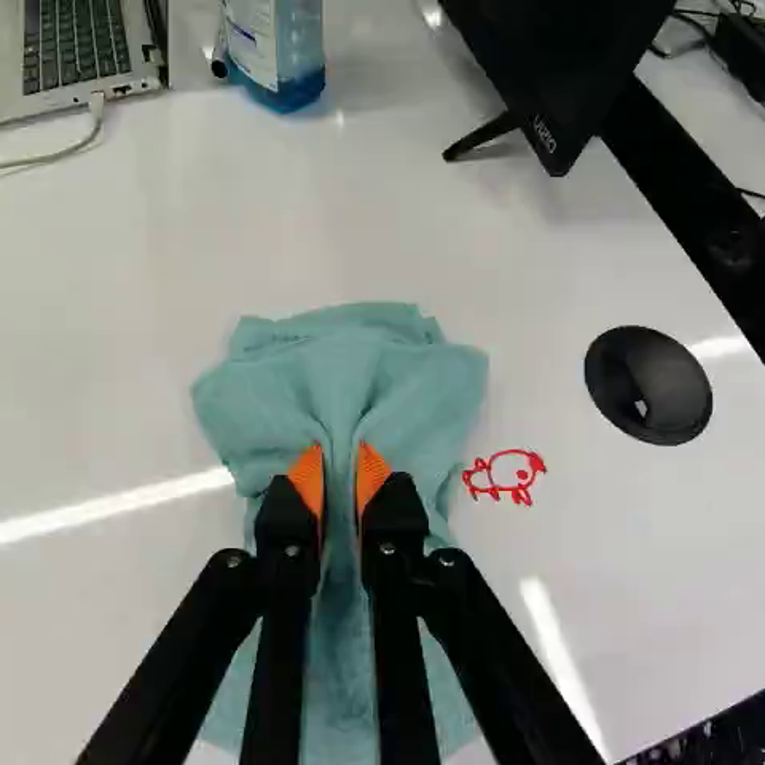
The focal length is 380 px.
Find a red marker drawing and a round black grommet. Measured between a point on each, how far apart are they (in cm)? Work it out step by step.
Red marker drawing: pixel (507, 475), depth ≈ 24.1 cm
Round black grommet: pixel (647, 388), depth ≈ 26.3 cm
Difference across the image ≈ 12.2 cm
Depth difference = 26.3 − 24.1 = 2.2 cm
Straight-line distance = √(difference across the image² + depth difference²) = √(12.2² + 2.2²) = 12.4 cm
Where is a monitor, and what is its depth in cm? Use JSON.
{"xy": [560, 66], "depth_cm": 24.5}
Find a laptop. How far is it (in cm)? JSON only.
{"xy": [51, 54], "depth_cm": 36.2}
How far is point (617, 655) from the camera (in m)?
0.207
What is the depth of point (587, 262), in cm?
30.1
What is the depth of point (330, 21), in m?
0.407
